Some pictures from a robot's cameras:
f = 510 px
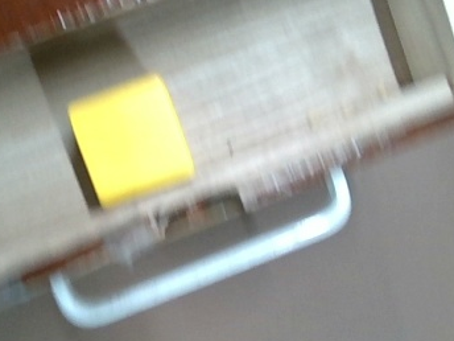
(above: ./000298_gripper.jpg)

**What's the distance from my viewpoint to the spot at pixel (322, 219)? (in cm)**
approximately 30 cm

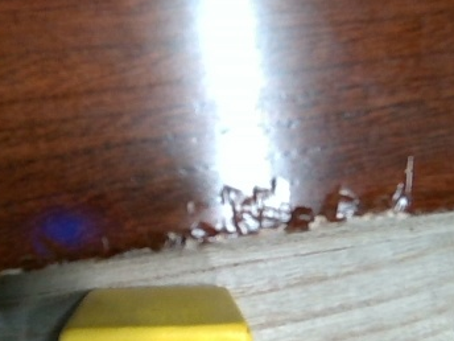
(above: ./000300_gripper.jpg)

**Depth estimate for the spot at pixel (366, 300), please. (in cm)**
approximately 20 cm

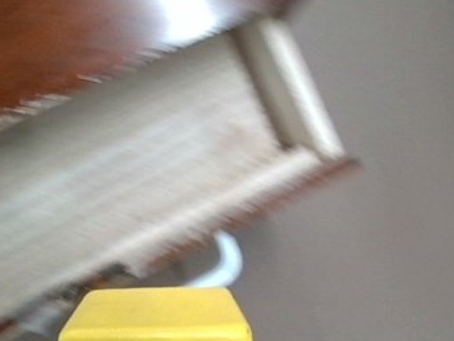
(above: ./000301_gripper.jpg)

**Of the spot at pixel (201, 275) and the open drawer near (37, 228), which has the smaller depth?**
the open drawer near (37, 228)

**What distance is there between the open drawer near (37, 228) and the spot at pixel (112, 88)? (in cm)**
approximately 11 cm

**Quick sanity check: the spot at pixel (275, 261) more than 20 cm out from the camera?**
yes

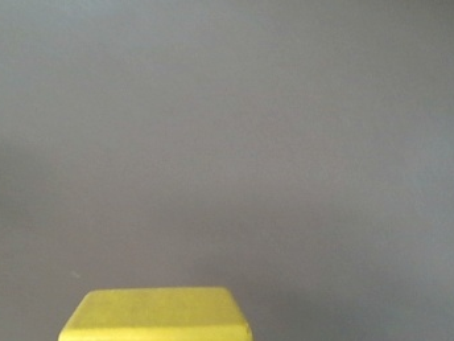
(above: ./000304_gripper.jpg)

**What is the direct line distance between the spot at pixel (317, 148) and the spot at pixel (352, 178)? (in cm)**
approximately 3 cm

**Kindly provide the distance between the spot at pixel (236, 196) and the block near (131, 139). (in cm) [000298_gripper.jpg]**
approximately 6 cm

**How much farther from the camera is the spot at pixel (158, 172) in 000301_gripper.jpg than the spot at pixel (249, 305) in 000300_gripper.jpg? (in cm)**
16 cm

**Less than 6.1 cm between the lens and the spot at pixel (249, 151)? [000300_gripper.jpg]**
no

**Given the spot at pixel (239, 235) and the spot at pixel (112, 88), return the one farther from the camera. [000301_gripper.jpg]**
the spot at pixel (239, 235)

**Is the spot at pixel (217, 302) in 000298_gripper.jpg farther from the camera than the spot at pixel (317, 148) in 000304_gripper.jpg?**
yes

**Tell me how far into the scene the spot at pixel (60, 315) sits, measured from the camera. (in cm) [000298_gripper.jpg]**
approximately 41 cm

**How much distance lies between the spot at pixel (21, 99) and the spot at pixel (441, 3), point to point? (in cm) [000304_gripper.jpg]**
approximately 29 cm

